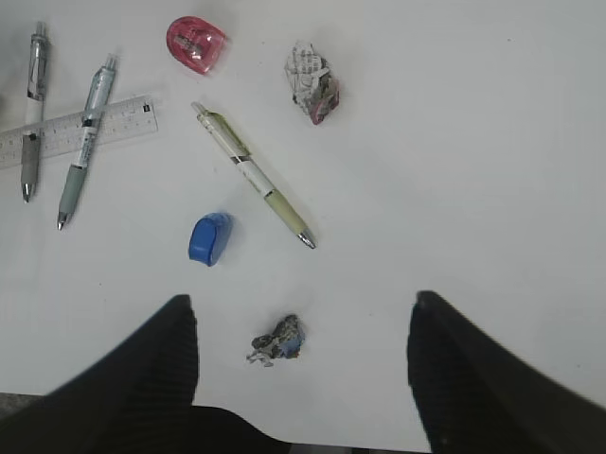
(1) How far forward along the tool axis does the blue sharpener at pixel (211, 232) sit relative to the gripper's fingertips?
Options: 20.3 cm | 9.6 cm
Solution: 20.3 cm
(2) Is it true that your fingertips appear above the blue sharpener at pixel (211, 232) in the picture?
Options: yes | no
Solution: no
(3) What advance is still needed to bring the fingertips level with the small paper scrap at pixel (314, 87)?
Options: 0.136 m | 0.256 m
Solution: 0.256 m
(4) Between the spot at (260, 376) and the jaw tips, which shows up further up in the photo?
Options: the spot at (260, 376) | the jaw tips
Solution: the jaw tips
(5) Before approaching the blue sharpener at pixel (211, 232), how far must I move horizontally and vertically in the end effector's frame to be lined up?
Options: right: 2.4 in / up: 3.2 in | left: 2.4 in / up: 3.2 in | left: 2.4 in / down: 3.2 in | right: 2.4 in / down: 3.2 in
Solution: left: 2.4 in / down: 3.2 in
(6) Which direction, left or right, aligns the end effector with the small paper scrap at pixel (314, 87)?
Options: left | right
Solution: right
